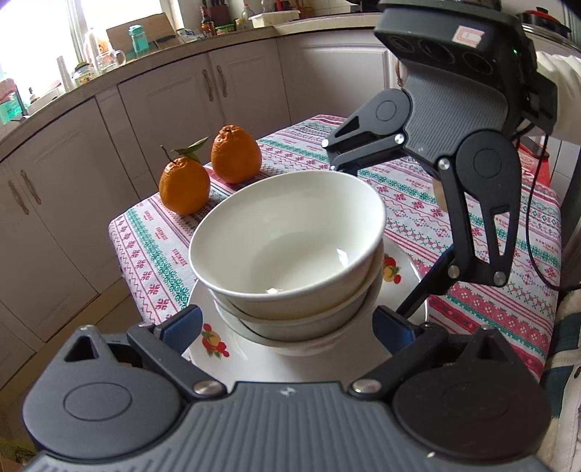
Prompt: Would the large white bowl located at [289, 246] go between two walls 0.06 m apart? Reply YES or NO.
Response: NO

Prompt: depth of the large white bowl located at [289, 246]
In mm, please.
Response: 186

